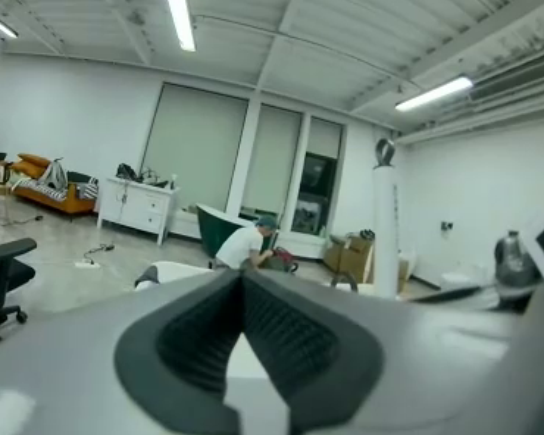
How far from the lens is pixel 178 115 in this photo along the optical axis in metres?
3.097

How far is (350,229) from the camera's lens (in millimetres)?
4014

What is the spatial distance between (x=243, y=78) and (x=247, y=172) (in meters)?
1.542

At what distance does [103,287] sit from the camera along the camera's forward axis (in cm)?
146.4

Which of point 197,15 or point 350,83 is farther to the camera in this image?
point 350,83

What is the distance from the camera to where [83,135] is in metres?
2.628

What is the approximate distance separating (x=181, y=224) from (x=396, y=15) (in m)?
3.755

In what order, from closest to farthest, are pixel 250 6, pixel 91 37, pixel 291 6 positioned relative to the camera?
pixel 291 6, pixel 250 6, pixel 91 37

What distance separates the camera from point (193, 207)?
11.254 ft

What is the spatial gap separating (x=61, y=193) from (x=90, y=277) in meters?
1.680

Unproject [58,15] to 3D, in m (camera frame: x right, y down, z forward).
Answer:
(-2.830, -2.556, 1.269)

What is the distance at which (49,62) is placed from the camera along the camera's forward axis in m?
2.095

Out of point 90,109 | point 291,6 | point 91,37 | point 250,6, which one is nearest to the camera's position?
point 291,6

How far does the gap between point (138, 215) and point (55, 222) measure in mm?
1139

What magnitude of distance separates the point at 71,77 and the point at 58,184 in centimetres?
205.2

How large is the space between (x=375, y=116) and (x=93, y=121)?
4.919 meters

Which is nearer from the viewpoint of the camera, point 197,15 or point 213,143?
point 197,15

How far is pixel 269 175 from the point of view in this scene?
365.6 cm

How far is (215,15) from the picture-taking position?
5.480ft

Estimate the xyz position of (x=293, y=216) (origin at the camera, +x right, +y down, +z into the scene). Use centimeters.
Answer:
(36.2, -0.8, 383.6)

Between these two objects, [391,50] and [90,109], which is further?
[90,109]

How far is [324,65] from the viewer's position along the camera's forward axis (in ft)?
8.179

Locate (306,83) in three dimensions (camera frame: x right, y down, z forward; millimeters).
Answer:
(608, -2054, 3040)
